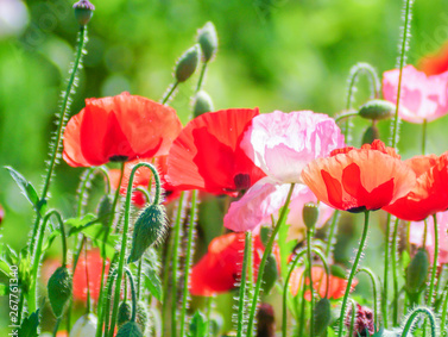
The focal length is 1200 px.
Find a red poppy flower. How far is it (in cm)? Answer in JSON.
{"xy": [119, 130], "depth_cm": 57.0}
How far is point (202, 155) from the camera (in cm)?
55.2
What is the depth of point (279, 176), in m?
0.546
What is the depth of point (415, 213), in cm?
56.6
